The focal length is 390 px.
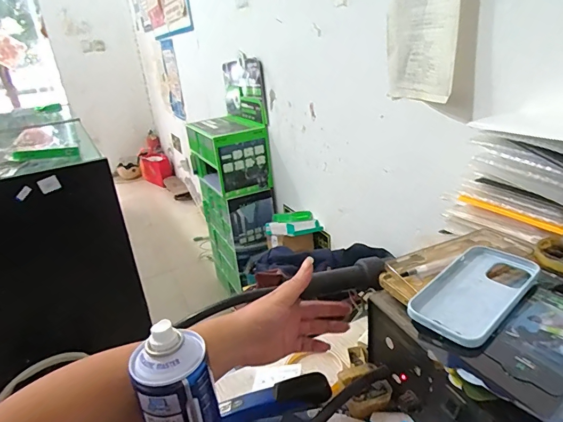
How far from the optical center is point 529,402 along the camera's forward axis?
303mm

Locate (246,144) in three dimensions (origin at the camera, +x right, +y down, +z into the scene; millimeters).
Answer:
(-144, -270, 1607)

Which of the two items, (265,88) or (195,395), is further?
(265,88)

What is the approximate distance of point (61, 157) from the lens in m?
1.310

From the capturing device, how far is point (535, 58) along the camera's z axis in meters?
0.611

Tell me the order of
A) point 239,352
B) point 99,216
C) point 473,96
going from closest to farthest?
point 239,352, point 473,96, point 99,216

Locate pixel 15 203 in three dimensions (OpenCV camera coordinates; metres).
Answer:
(-0.758, -0.022, 1.125)

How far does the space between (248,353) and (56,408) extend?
192 mm

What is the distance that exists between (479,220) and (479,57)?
28.8 cm

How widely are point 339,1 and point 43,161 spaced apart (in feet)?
3.457

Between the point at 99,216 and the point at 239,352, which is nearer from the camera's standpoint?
the point at 239,352

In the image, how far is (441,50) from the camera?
0.736 meters

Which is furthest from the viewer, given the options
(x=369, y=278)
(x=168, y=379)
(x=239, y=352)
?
(x=369, y=278)

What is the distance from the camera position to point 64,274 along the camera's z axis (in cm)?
140.0

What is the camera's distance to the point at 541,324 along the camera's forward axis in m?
0.368

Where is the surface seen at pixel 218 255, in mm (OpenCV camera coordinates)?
(-333, 234, 2078)

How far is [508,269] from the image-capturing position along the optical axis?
0.448 meters

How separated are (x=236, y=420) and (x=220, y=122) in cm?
161.1

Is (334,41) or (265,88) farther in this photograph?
(265,88)

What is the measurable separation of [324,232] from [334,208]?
0.107 meters

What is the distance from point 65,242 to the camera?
133.0 cm

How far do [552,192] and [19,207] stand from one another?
1.286 metres

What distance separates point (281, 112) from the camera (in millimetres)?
1481
